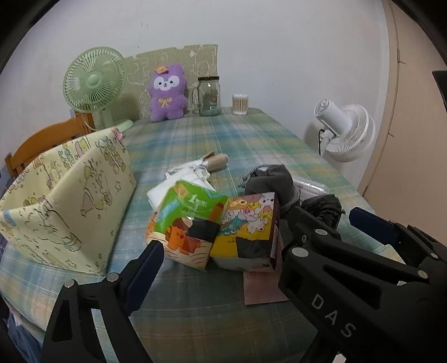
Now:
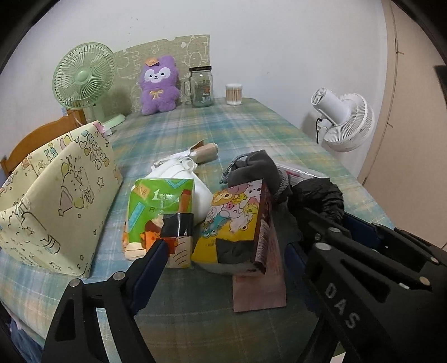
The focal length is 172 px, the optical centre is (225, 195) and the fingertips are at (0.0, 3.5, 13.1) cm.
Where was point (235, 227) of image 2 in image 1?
[251, 229]
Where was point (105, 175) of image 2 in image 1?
[122, 179]
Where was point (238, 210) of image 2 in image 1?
[254, 215]
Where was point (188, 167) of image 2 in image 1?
[202, 175]
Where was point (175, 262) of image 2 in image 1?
[192, 261]
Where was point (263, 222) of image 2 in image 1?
[276, 227]
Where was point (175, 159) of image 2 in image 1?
[189, 168]
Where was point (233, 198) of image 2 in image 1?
[249, 205]
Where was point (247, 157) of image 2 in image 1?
[267, 168]
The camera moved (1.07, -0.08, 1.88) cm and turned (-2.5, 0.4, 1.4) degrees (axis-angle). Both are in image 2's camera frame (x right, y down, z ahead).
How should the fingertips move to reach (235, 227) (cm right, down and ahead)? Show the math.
In image 1: (251, 229)
Lens distortion: too large to triangulate
Estimated depth ≈ 11.8 cm
Right of the camera = (x - centre x) · depth / focal length = (235 - 225) · 11.8 / 172 = 0.7 cm
Down from the camera = (y - centre y) · depth / focal length = (227 - 195) · 11.8 / 172 = 2.2 cm
From the fingertips = (right, down, depth) - fingertips = (0.7, 2.2, 11.8) - (0.0, 3.5, 13.1) = (0.7, -1.3, -1.3) cm
Between the fingers? maybe
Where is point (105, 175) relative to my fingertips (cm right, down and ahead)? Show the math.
In image 1: (122, 179)
Lens distortion: too large to triangulate
Estimated depth ≈ 17.0 cm
Right of the camera ≈ -14.5 cm
Down from the camera ≈ -2.4 cm
From the fingertips = (right, down, depth) - fingertips = (-14.5, -2.4, 17.0) - (0.0, 3.5, 13.1) = (-14.5, -5.9, 3.9) cm
Between the fingers? no
